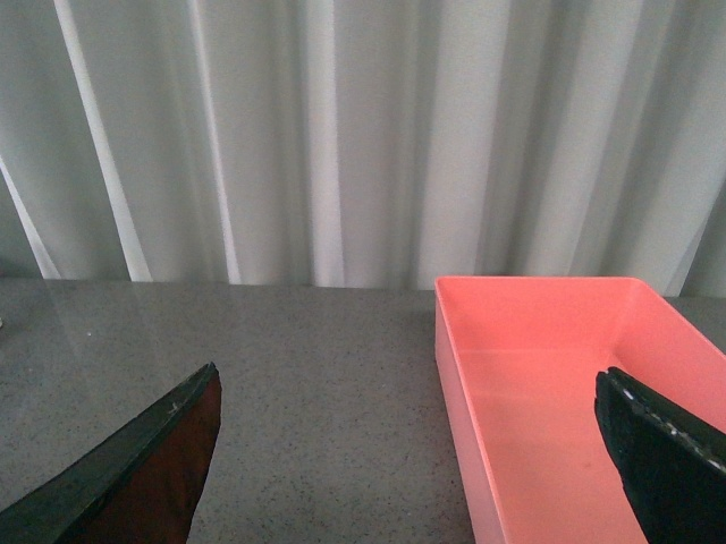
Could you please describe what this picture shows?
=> Two dark gripper fingers reach in over a speckled grey surface, with an empty pinkish-red bin on the right and a pale grey curtain hanging behind.
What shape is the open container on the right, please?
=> It is a rectangular box shape with rounded corners.
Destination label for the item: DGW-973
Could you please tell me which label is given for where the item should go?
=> The item should go to DGW-973.
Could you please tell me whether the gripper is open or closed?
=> The gripper is open.
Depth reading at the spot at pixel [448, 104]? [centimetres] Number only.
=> 57.6
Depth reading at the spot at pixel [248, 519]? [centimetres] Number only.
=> 37.8
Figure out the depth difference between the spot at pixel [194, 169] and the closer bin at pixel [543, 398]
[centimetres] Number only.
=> 18.8
